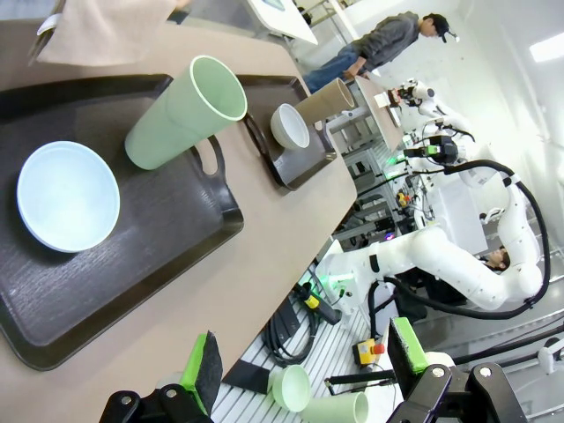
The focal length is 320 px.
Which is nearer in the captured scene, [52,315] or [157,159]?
[52,315]

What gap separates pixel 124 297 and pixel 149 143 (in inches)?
7.94

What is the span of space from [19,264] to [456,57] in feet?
14.373

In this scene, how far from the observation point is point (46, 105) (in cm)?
31.1

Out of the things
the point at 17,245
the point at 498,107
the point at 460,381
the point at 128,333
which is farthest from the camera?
the point at 498,107

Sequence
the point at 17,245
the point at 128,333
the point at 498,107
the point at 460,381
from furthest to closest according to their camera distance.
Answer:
1. the point at 498,107
2. the point at 128,333
3. the point at 17,245
4. the point at 460,381

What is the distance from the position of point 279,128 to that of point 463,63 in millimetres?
3789

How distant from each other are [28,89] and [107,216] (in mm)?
198

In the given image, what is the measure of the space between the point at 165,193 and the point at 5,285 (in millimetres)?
286

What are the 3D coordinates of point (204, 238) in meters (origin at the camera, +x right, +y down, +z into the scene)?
(-0.120, 0.033, 0.522)

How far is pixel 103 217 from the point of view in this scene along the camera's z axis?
0.335 metres

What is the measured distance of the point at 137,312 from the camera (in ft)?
1.218

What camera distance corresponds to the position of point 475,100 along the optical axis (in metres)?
3.264

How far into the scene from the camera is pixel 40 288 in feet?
0.845

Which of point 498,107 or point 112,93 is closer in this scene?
point 112,93

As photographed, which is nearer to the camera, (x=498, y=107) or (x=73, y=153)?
(x=73, y=153)

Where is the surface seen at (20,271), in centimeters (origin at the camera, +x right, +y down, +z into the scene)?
(-25.6, 5.3, 24.3)

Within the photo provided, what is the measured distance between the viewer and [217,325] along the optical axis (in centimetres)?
49.1

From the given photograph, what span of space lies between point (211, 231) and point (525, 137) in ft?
14.214

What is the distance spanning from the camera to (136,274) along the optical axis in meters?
0.377

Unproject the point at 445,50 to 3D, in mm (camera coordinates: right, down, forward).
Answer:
(2105, -2093, 3222)

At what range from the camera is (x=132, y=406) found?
0.259 ft

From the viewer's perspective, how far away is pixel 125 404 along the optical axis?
0.261 feet
